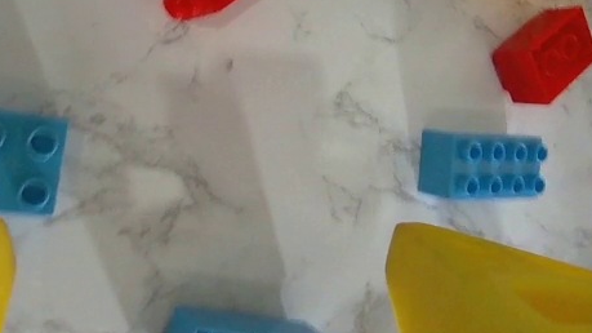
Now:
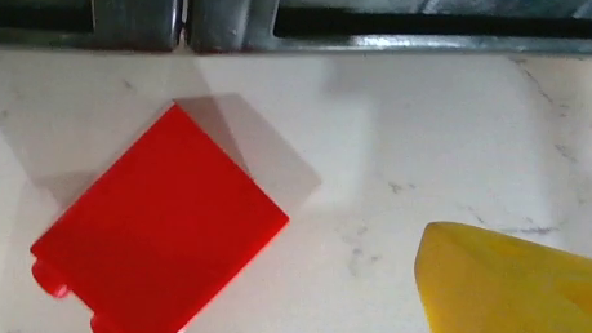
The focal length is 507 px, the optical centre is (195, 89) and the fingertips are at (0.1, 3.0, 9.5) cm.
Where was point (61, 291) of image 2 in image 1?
out of view
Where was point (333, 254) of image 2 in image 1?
[286, 23]
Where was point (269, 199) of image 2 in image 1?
out of view
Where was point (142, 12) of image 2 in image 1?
out of view
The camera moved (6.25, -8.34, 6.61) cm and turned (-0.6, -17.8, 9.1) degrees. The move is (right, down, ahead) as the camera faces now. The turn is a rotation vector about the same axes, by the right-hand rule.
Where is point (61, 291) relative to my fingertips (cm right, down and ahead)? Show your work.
Match in image 1: out of view, so can't triangulate
Estimated depth ≈ 9.6 cm
Right of the camera = (x − centre x) × depth ÷ focal length = (61 − 195) × 9.6 ÷ 507 = -2.5 cm
Down from the camera = (y − centre y) × depth ÷ focal length = (291 − 89) × 9.6 ÷ 507 = 3.8 cm
Offset = (right, down, depth) − fingertips = (-2.5, 3.8, 9.6) − (0.1, 3.0, 9.5) = (-2.6, 0.8, 0.1) cm
Between the fingers? maybe
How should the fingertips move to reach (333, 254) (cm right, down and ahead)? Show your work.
Match in image 1: (286, 23)
Lens distortion: small
Without the rotation = (286, 23) rotated by (0.6, 17.8, -9.1) degrees = (450, -19)
Parallax in y = -19 − 254 = -273 px
Pixels from centre = -19 − 89 = -108 px
Depth = (focal length × move down − pixels from centre × move ahead) ÷ parallax = (507 × (-8.34) − (-108) × 6.61) ÷ (-273) = (-4228.38 − (-713.88)) ÷ (-273) = -3514.5 ÷ (-273) = 12.9 cm
Right of the camera = (x − centre x) × depth ÷ focal length = (333 − 195) × 12.9 ÷ 507 = 3.5 cm
Down from the camera = (y − centre y) × depth ÷ focal length = (254 − 89) × 12.9 ÷ 507 = 4.2 cm
Offset = (right, down, depth) − fingertips = (3.5, 4.2, 12.9) − (0.1, 3.0, 9.5) = (3.4, 1.2, 3.4) cm
Between the fingers? no
